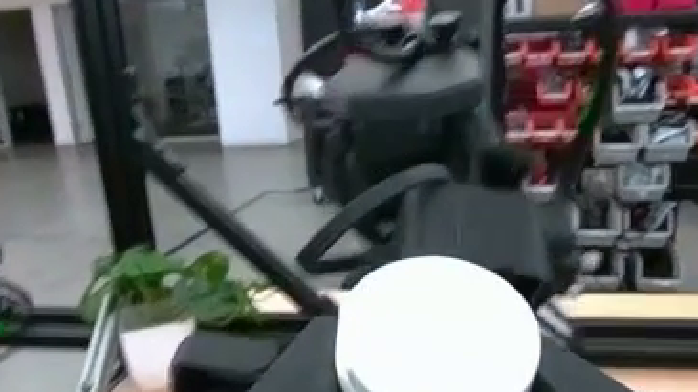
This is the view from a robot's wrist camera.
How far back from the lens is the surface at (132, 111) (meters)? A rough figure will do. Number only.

0.6

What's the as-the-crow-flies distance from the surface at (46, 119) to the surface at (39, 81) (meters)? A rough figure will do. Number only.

0.3

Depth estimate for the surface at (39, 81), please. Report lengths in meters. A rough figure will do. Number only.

5.4

